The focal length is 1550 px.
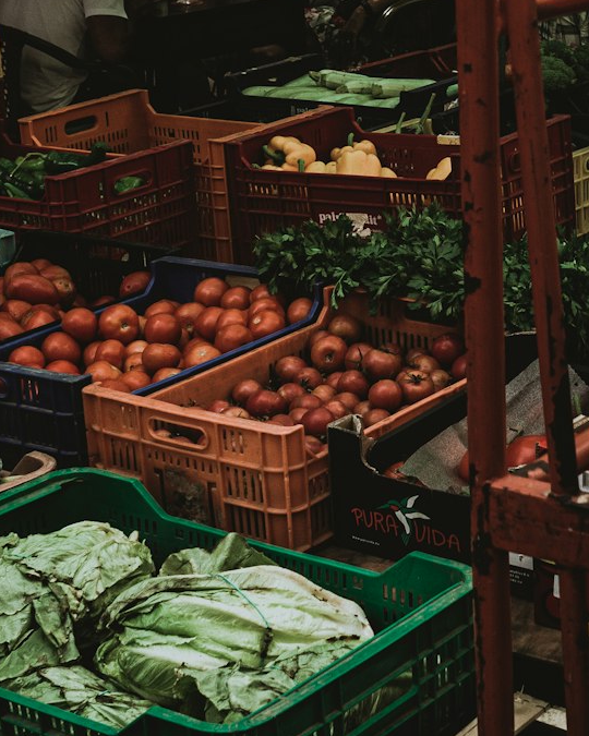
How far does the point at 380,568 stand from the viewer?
3378 millimetres

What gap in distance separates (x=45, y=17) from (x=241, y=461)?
13.9 feet

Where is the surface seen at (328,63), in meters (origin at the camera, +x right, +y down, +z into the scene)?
(0.17, -1.51, 7.65)

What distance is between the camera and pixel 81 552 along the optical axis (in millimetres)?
3116

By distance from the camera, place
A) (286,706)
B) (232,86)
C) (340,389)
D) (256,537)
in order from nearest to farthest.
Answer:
(286,706) < (256,537) < (340,389) < (232,86)

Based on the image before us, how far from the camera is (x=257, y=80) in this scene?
692cm

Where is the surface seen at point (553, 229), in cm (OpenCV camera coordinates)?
(29, -15, 173)

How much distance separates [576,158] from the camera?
17.8 ft

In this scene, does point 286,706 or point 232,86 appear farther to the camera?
point 232,86

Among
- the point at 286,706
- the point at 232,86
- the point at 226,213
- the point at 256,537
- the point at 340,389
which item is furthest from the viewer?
the point at 232,86

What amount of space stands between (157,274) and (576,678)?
3.00 m

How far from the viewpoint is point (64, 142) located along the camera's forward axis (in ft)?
19.8

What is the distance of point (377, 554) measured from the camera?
3.43 m

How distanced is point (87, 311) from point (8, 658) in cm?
180

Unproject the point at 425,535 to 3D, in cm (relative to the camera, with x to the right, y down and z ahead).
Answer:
(27, 35, 331)

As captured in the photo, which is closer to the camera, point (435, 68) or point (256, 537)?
point (256, 537)

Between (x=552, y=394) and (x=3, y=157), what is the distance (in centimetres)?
444

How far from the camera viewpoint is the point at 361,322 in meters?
4.42

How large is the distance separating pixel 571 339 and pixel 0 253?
6.00 ft

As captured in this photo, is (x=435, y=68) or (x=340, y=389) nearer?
(x=340, y=389)

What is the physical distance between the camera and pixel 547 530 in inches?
72.1

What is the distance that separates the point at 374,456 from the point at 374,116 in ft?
9.77

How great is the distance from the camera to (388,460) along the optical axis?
352cm
